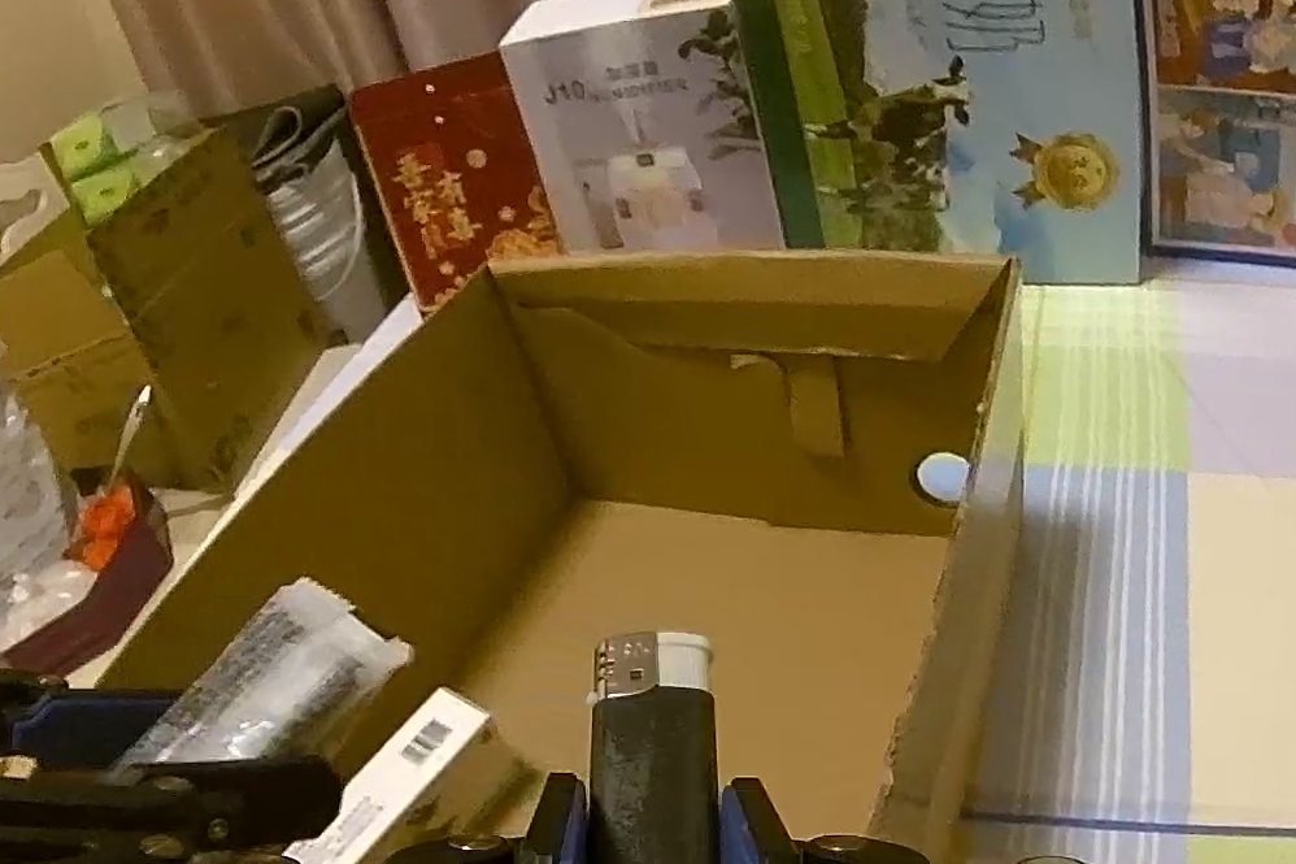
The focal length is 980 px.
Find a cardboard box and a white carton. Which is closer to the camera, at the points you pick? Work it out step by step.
Cardboard box: pixel (600, 446), depth ≈ 42.8 cm
White carton: pixel (629, 76), depth ≈ 47.3 cm
Comparison: 42.8 < 47.3
Answer: cardboard box
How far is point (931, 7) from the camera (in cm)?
40.4
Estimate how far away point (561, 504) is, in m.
0.448
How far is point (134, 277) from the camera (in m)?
1.014
